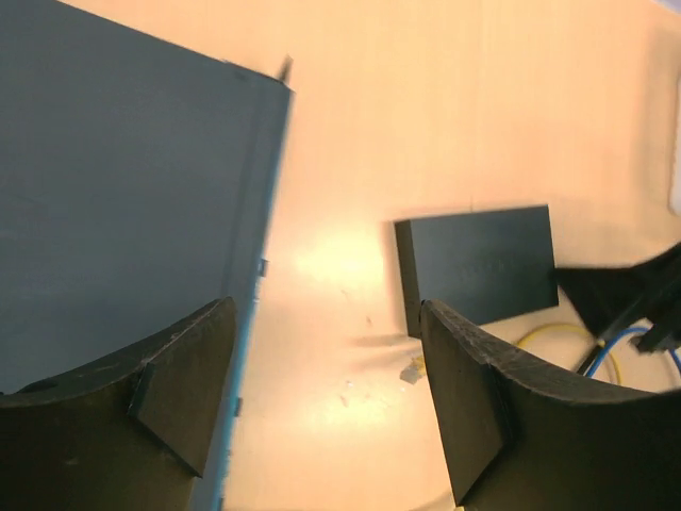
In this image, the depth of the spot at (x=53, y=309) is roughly twenty-two centimetres.
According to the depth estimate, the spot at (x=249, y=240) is twenty-six centimetres from the camera.
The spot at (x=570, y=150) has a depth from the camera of forty-four centimetres.
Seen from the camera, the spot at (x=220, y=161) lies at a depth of twenty-five centimetres.
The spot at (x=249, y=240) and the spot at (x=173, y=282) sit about five centimetres from each other.
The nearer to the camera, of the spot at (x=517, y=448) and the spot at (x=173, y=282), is the spot at (x=517, y=448).
